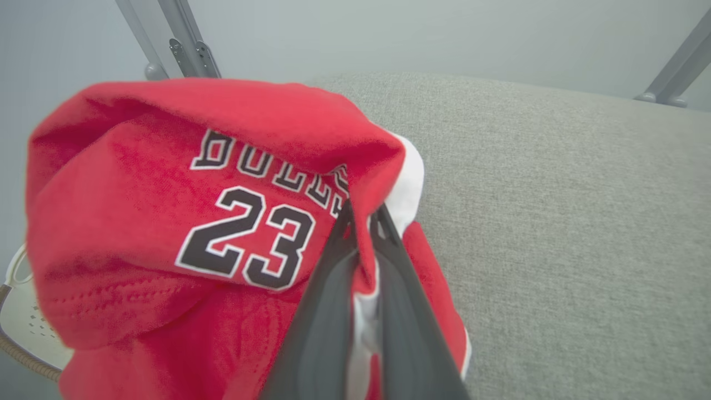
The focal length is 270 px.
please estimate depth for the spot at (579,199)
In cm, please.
That's 16.6 centimetres.
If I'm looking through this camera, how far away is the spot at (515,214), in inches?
I'd estimate 6.4 inches.
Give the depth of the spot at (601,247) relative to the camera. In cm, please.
I'd say 14.5 centimetres.
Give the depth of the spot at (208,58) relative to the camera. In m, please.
The camera is 0.681 metres from the spot at (208,58).
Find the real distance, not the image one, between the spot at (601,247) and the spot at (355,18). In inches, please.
The distance is about 21.7 inches.
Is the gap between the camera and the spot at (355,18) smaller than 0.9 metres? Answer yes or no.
Yes
